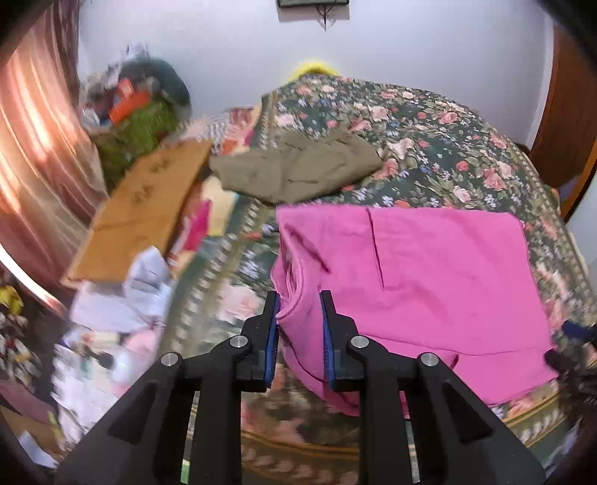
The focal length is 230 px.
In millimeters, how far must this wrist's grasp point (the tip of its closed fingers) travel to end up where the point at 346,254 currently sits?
48

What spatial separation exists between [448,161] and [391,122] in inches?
9.42

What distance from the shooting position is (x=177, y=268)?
292mm

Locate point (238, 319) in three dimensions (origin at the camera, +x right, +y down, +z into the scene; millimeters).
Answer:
(-74, 96, 261)

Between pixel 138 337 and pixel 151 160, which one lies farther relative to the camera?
pixel 151 160

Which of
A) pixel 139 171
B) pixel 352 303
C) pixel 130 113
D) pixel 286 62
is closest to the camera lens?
pixel 352 303

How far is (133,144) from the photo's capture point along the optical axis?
1.02 m

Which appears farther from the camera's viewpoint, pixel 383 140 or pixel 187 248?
pixel 383 140

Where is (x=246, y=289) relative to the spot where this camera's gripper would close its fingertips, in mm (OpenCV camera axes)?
(-69, 30, 157)

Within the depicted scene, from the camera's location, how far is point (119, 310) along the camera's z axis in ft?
1.24

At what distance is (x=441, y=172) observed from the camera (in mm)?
329

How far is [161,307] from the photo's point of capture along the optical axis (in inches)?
13.21

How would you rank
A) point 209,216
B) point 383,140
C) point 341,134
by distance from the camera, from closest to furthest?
1. point 209,216
2. point 383,140
3. point 341,134

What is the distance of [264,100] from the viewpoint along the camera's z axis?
647mm

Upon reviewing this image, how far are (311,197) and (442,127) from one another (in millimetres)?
409

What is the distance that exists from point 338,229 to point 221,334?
186mm

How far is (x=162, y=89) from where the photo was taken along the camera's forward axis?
103.1cm

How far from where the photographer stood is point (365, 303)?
13.4 cm

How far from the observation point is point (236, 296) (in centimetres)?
27.8

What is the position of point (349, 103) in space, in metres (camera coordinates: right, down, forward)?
(0.135, -0.376, 0.538)

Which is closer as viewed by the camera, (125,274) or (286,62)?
(125,274)

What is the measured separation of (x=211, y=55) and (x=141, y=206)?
3.981 ft

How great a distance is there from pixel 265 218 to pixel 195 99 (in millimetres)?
1437

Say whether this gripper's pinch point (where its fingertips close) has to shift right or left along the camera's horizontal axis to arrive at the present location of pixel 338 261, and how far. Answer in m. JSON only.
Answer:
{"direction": "right", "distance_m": 0.026}

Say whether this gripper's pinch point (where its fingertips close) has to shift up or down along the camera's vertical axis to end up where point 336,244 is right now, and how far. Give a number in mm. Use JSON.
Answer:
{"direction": "up", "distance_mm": 31}

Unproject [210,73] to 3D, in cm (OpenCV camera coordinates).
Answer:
(-58.2, -108.1, 111.3)

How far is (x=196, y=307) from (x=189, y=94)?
157.7 cm
